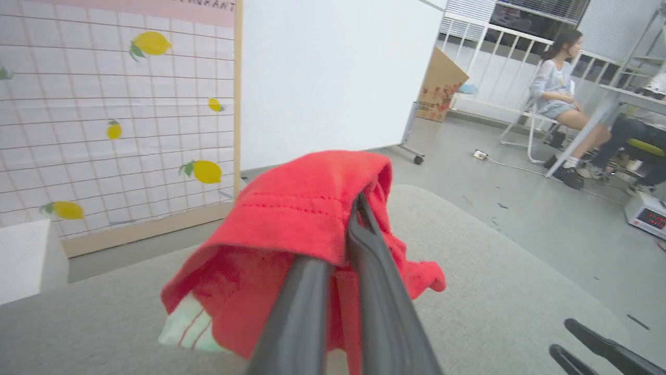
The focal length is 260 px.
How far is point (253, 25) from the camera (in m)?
0.82
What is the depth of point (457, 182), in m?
1.66
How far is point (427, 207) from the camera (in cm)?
55.8
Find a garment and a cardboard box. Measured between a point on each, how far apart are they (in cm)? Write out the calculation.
Garment: pixel (551, 81), depth ≈ 218.9 cm
Cardboard box: pixel (447, 77), depth ≈ 263.0 cm
Gap in the image plane ≈ 77.3 cm
Depth gap = 263.0 - 218.9 = 44.1 cm
Total distance = √(gap in the image plane² + depth gap²) = √(77.3² + 44.1²) = 89.0 cm
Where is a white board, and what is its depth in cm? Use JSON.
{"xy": [336, 52], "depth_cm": 105.6}
